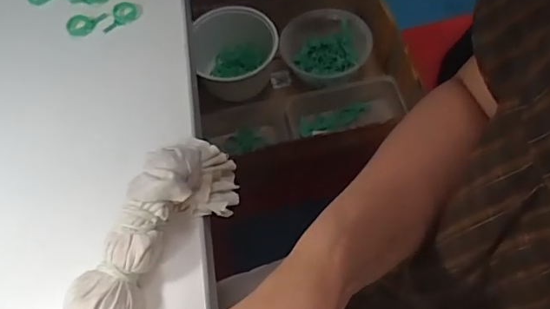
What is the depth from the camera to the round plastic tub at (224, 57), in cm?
73.1
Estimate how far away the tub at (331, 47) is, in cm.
74.3
